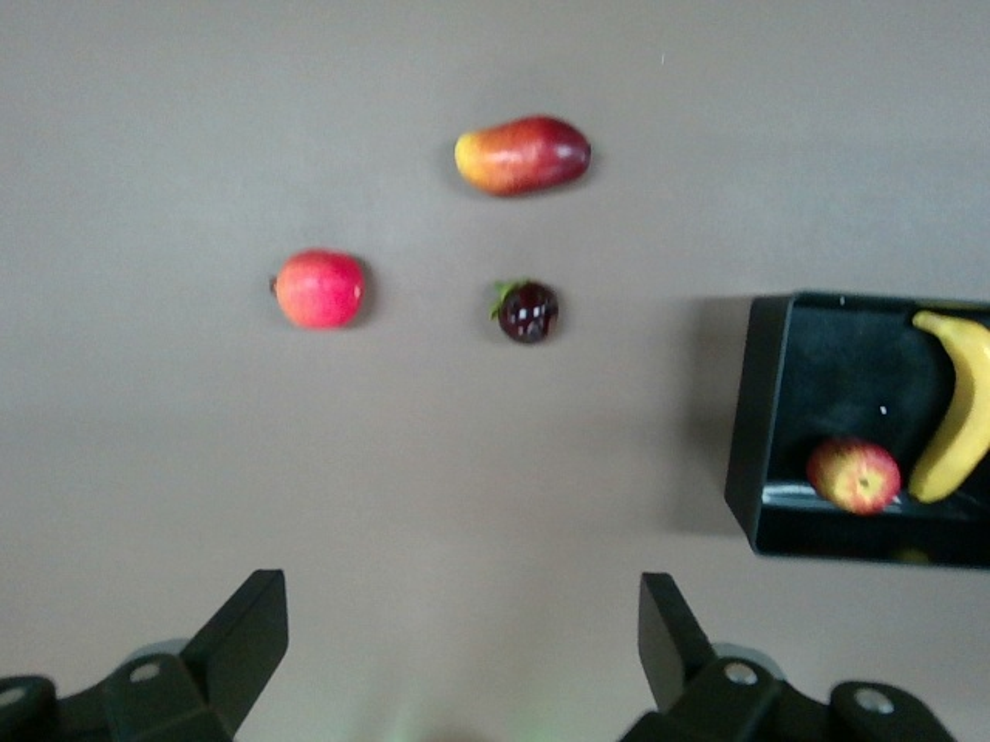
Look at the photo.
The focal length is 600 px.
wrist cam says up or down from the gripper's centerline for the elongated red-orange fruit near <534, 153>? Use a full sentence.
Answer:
For the fingers to point right at the elongated red-orange fruit near <534, 153>, the wrist-cam view says move up.
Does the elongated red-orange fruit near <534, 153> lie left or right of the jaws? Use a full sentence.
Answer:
The elongated red-orange fruit near <534, 153> lies to the gripper's right.
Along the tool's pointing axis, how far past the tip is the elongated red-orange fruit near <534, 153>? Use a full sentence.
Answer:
In the gripper's forward direction, the gap from the tips to the elongated red-orange fruit near <534, 153> measures 14.9 in.
